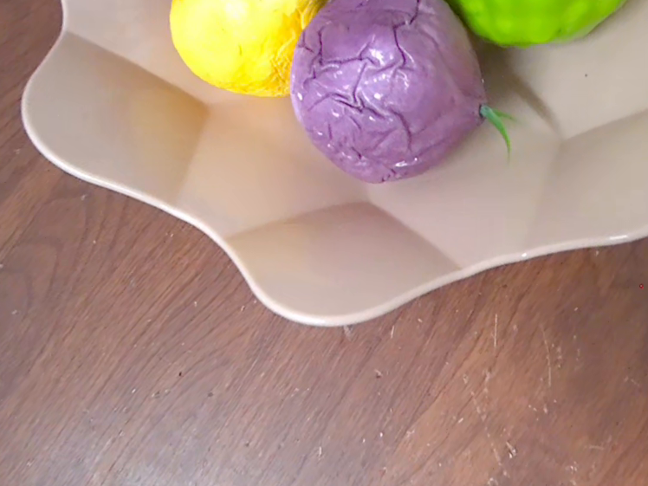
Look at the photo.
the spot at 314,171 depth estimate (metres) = 0.204
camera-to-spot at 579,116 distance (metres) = 0.180
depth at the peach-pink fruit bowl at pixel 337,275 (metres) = 0.163
